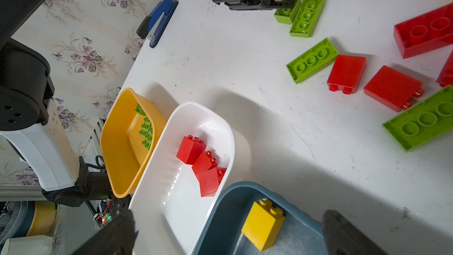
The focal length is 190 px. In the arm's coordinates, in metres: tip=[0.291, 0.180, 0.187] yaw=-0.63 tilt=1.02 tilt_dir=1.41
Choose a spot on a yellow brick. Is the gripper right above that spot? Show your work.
Yellow brick: pixel (264, 221)
Going straight down, the gripper lands at: (298, 207)
Gap right in the picture ≈ -0.053 m
Gap up in the picture ≈ -0.016 m
Picture right, in the arm's axes = (cos(yaw), sin(yaw)) = (cos(-0.63), sin(-0.63)) = (0.808, -0.589)
Picture up, in the arm's axes = (-sin(yaw), cos(yaw)) = (0.589, 0.808)
Move = gap right × picture right + gap up × picture up = -0.053 × (0.808, -0.589) + (-0.016) × (0.589, 0.808) = (-0.052, 0.018) m
Target = tip + move = (0.291, 0.180) + (-0.052, 0.018) = (0.239, 0.198) m
Distance to move = √((-0.052)² + 0.018²) = 0.055 m
Lined up (within 0.02 m)? 0.055 ≥ 0.02, so no
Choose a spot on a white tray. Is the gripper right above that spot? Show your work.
White tray: pixel (170, 209)
Going straight down, the gripper lands at: (298, 207)
Gap right in the picture ≈ -0.269 m
Gap up in the picture ≈ -0.012 m
Picture right, in the arm's axes = (cos(yaw), sin(yaw)) = (cos(-0.63), sin(-0.63)) = (0.808, -0.589)
Picture up, in the arm's axes = (-sin(yaw), cos(yaw)) = (0.589, 0.808)
Move = gap right × picture right + gap up × picture up = -0.269 × (0.808, -0.589) + (-0.012) × (0.589, 0.808) = (-0.224, 0.149) m
Target = tip + move = (0.291, 0.180) + (-0.224, 0.149) = (0.067, 0.329) m
Distance to move = √((-0.224)² + 0.149²) = 0.269 m
Lined up (within 0.02 m)? 0.269 ≥ 0.02, so no
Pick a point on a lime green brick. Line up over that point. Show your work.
Lime green brick: pixel (306, 19)
Going straight down, the gripper lands at: (298, 207)
Gap right in the picture ≈ 0.033 m
Gap up in the picture ≈ 0.242 m
Picture right, in the arm's axes = (cos(yaw), sin(yaw)) = (cos(-0.63), sin(-0.63)) = (0.808, -0.589)
Picture up, in the arm's axes = (-sin(yaw), cos(yaw)) = (0.589, 0.808)
Move = gap right × picture right + gap up × picture up = 0.033 × (0.808, -0.589) + 0.242 × (0.589, 0.808) = (0.169, 0.176) m
Target = tip + move = (0.291, 0.180) + (0.169, 0.176) = (0.460, 0.356) m
Distance to move = √(0.169² + 0.176²) = 0.244 m
Already lined up (within 0.02 m)? 0.244 ≥ 0.02, so no
